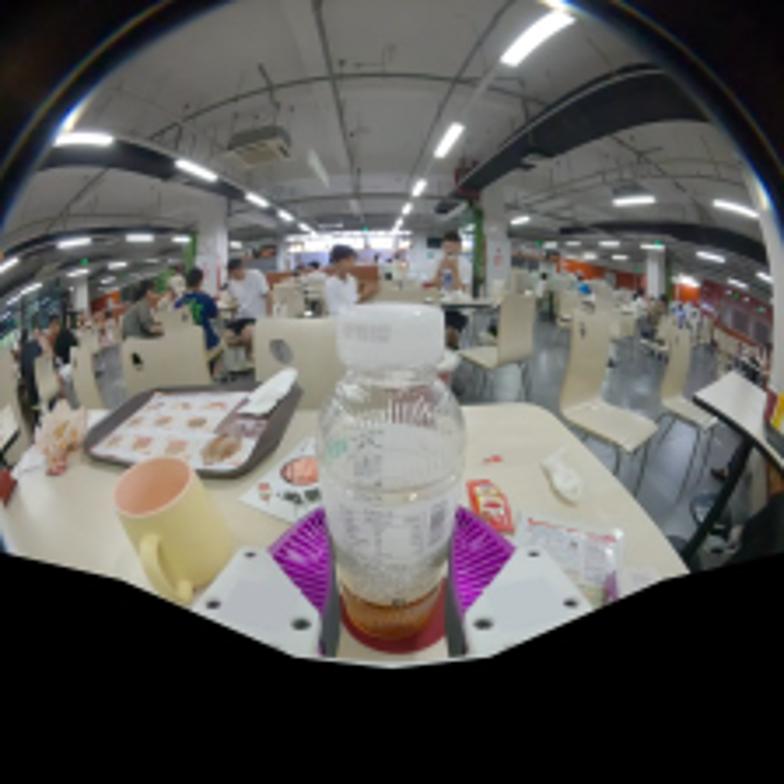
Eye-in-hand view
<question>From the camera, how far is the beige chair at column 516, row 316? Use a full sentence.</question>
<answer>The beige chair at column 516, row 316 sits 66.8 in from the camera.</answer>
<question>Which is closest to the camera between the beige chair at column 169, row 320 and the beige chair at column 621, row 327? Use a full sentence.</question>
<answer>Of the beige chair at column 169, row 320 and the beige chair at column 621, row 327, the shallower in depth is the beige chair at column 169, row 320.</answer>
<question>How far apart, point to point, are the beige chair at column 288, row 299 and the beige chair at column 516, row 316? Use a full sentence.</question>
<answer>The direct distance between the beige chair at column 288, row 299 and the beige chair at column 516, row 316 works out to 91.4 in.</answer>
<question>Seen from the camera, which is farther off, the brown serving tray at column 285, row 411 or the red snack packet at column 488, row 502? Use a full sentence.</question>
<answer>Of the brown serving tray at column 285, row 411 and the red snack packet at column 488, row 502, the one with the larger depth is the brown serving tray.</answer>
